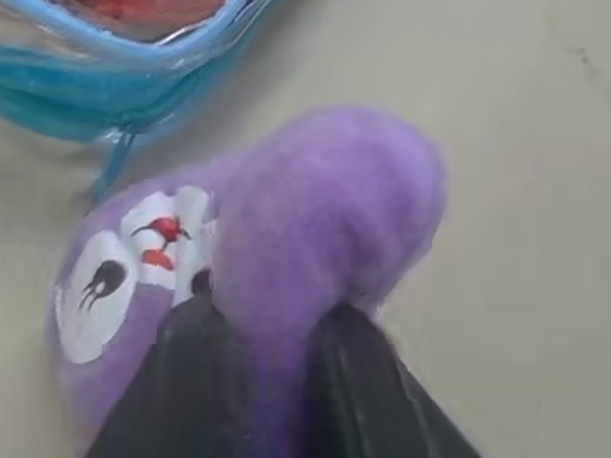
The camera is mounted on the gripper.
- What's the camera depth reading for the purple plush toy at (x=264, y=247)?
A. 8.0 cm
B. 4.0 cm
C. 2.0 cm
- A. 8.0 cm
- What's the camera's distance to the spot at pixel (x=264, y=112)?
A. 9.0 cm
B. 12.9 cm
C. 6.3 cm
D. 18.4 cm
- D. 18.4 cm
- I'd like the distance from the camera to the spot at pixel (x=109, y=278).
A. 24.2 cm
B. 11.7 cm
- B. 11.7 cm
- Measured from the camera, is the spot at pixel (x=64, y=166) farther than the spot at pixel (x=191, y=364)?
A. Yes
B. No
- A. Yes
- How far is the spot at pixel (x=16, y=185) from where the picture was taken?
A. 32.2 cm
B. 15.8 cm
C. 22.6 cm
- B. 15.8 cm
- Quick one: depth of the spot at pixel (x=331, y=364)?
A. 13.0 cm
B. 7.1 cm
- B. 7.1 cm
